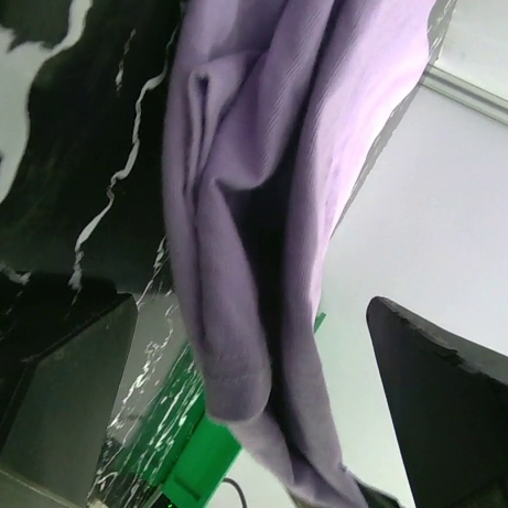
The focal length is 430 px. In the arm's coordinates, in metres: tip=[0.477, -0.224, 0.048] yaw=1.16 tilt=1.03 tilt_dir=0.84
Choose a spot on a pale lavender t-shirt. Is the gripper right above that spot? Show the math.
Pale lavender t-shirt: pixel (293, 69)
Spot straight below the gripper: (160, 248)
Error right in the image ≈ 0.037 m
Error up in the image ≈ 0.068 m
Image right, in the arm's axes = (cos(yaw), sin(yaw)) = (cos(1.16), sin(1.16)) = (0.399, 0.917)
Image up, in the arm's axes = (-sin(yaw), cos(yaw)) = (-0.917, 0.399)
Move = error right × image right + error up × image up = 0.037 × (0.399, 0.917) + 0.068 × (-0.917, 0.399) = (-0.048, 0.061) m
New position = tip + move = (0.477, -0.224) + (-0.048, 0.061) = (0.429, -0.163) m
Length of the move = √((-0.048)² + 0.061²) = 0.078 m
Lined up (within 0.02 m)? 0.078 ≥ 0.02, so no
